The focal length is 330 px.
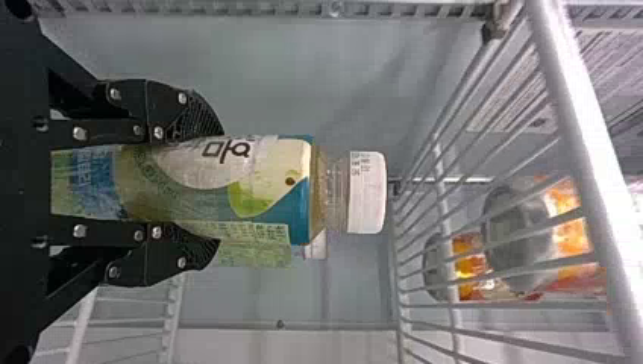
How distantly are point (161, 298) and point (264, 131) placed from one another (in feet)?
0.84

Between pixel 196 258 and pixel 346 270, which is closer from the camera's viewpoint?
pixel 196 258

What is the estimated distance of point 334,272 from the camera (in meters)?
0.45

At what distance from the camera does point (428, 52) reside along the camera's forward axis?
229mm

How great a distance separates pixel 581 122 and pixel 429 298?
369mm

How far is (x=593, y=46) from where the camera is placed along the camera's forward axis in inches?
8.84

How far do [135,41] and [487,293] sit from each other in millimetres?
334

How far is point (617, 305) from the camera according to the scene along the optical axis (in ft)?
0.34

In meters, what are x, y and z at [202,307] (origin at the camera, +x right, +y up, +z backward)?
(-0.161, -0.164, -0.425)

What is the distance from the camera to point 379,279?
0.45 metres

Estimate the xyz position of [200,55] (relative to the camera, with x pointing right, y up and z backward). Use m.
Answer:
(-0.090, 0.090, -0.234)

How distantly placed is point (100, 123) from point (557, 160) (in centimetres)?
45.1

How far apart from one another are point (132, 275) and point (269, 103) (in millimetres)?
196

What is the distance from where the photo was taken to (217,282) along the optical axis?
0.44 metres

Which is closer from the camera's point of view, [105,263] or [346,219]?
[105,263]

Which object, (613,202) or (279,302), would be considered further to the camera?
(279,302)

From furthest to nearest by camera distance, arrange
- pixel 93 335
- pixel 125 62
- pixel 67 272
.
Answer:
pixel 93 335, pixel 125 62, pixel 67 272

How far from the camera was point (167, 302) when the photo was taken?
38.8 cm

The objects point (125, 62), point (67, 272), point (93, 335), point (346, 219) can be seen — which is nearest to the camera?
point (67, 272)

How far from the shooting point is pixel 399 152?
376mm

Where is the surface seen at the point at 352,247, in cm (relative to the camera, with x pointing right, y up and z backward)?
(3.6, -9.4, -45.8)

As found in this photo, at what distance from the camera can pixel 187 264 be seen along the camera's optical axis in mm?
161

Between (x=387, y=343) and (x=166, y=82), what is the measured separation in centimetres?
37.1
